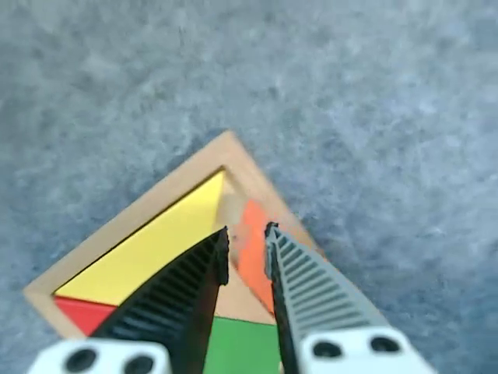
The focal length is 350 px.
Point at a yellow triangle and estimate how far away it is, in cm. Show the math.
Location: (110, 280)
Opposite edges: (84, 299), (219, 201)
Span in pixels = √((219 - 84)² + (299 - 201)²) = 167 px
Real span ≈ 7.7 cm
Distance = focal length × real span / span in pixels = 350 × 7.7 / 167 = 16.1 cm
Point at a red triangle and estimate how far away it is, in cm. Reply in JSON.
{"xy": [87, 315], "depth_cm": 16.1}
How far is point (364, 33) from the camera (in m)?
0.134
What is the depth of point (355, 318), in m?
0.082
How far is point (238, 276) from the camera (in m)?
0.153
